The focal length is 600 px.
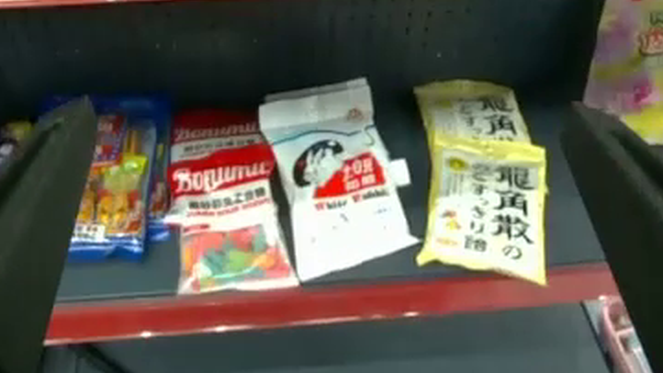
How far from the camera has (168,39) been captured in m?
0.729

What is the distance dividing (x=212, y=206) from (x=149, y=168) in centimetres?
9.9

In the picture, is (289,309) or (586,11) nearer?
(289,309)

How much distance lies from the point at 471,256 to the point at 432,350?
422 mm

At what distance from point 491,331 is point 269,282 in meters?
0.549

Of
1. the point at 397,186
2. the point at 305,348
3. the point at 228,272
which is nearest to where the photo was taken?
the point at 228,272

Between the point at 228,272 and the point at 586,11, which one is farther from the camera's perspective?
the point at 586,11

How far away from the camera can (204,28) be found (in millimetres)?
725

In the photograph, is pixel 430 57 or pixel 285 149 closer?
pixel 285 149

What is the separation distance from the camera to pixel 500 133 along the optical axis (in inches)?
30.27

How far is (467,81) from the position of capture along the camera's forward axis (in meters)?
0.833

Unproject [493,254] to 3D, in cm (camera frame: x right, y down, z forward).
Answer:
(16.8, 7.1, 65.2)

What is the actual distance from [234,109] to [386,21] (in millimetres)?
231

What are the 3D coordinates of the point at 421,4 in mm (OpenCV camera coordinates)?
(110, -224, 741)

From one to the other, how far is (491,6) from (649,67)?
0.199 m

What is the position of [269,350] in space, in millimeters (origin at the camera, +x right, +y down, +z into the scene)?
(-105, 269, 1005)

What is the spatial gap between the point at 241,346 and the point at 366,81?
0.488 meters

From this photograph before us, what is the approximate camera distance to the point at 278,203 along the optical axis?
0.690m

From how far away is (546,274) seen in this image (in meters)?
0.674

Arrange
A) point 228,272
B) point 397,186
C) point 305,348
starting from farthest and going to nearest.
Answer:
point 305,348
point 397,186
point 228,272

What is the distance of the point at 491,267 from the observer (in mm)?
645

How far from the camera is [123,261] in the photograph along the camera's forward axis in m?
0.636

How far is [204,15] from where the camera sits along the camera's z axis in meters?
0.713
